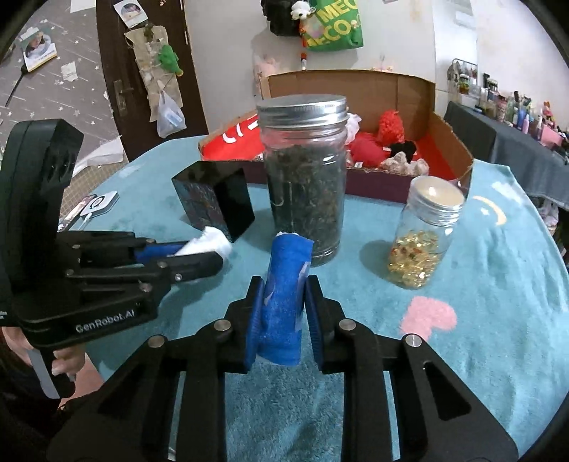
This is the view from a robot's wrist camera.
Let me know whether the point at 416,124 is farther from the camera than 23 centimeters.
1) Yes
2) No
Answer: 1
How far into the scene is the rolled blue cloth located at 286,280, counting from the camera?
1) 5.5 centimeters
2) 48.8 centimeters
3) 23.6 centimeters
4) 11.4 centimeters
Answer: 4
depth from camera for the point at 314,116
1) 4.9 centimeters
2) 10.3 centimeters
3) 7.1 centimeters
4) 15.0 centimeters
Answer: 2
distance from camera to the point at 458,248?
1) 47.8 centimeters
2) 23.5 centimeters
3) 33.5 centimeters
4) 16.4 centimeters
Answer: 4
How far off is the point at 127,319 from whoever took this picture?
1) 3.6 centimeters
2) 7.5 centimeters
Answer: 2
